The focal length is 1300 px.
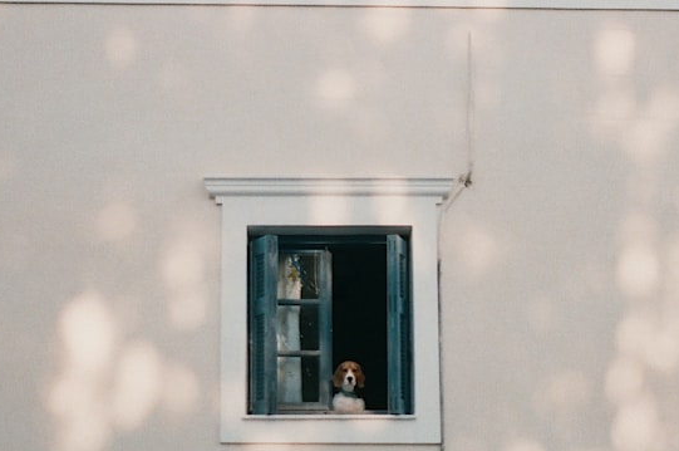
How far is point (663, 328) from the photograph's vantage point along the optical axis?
23.4ft

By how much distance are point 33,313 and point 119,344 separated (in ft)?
1.65

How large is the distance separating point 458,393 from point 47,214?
2466 millimetres

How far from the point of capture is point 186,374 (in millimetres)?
7035

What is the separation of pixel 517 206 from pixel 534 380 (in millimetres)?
967

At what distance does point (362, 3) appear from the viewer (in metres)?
7.40

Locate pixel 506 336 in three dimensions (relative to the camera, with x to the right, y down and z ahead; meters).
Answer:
(0.92, 0.61, 7.09)

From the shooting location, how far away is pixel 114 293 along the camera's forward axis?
711 cm

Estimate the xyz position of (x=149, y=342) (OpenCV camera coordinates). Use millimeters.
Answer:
(-1033, 636, 7069)

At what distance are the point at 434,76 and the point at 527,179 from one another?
0.78m

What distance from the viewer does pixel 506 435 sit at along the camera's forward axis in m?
6.99

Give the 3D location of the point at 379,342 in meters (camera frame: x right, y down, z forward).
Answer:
(0.23, 0.66, 7.35)

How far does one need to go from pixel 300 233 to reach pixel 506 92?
55.5 inches

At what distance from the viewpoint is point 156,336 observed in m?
7.07

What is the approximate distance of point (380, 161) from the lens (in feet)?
23.8

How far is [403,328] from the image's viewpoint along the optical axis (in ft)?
23.3

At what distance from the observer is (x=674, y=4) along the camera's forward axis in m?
7.45

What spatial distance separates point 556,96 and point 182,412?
8.97ft
